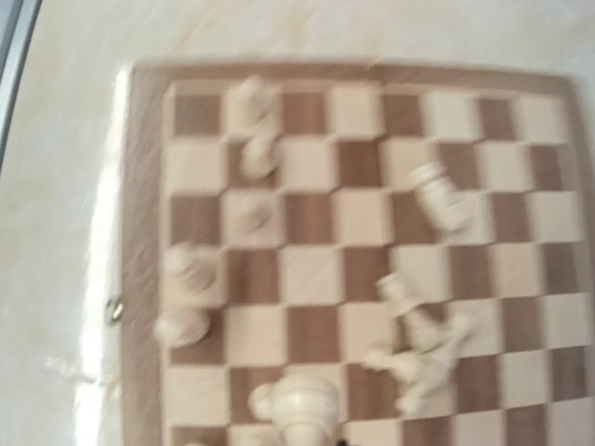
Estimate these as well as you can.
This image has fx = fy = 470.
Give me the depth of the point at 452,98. 27.1 cm
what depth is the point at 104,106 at 28.3 cm
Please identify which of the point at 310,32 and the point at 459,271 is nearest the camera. The point at 459,271
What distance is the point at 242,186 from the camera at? 25.2 cm
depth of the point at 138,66 26.4 cm
